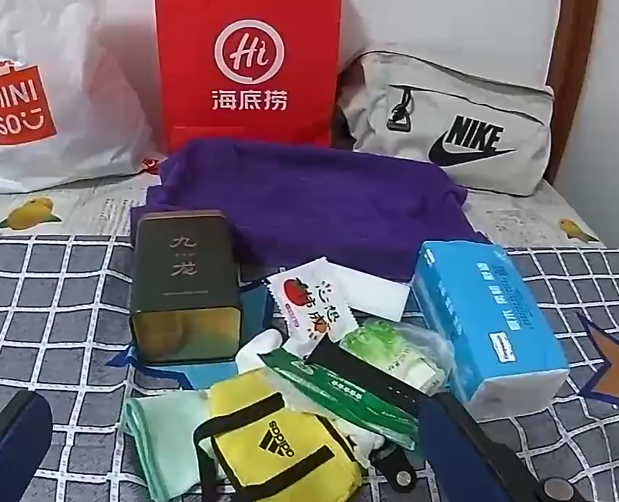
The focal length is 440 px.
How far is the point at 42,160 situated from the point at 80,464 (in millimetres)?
373

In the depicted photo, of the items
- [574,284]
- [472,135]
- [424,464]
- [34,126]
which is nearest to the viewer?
[424,464]

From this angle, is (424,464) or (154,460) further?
(424,464)

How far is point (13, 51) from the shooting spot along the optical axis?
35.5cm

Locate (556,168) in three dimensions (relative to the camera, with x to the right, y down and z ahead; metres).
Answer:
(0.523, -0.174, 0.809)

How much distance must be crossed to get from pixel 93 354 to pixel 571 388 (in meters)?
0.412

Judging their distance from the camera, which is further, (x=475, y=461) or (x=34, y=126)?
(x=34, y=126)

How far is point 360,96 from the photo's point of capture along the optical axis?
1.966 ft

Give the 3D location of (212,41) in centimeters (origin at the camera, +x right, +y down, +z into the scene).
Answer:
(-11.0, -25.8, 48.8)

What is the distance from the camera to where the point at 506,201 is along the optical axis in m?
0.613

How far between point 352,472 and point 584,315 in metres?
0.346

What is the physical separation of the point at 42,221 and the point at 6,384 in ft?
0.754

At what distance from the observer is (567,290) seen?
448 millimetres

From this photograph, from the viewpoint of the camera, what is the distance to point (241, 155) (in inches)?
22.25

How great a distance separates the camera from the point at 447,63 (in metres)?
0.569

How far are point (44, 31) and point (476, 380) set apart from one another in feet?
1.683

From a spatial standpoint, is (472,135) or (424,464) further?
(472,135)

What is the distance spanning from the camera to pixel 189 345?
0.310 metres

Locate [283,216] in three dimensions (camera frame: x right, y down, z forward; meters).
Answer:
(-0.029, -0.038, 0.488)

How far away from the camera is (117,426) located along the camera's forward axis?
0.257m

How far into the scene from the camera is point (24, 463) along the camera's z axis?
7.3 cm

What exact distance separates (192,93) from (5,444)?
1.738 feet

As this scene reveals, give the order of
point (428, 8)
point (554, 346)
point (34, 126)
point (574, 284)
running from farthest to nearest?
point (428, 8) > point (574, 284) > point (34, 126) > point (554, 346)
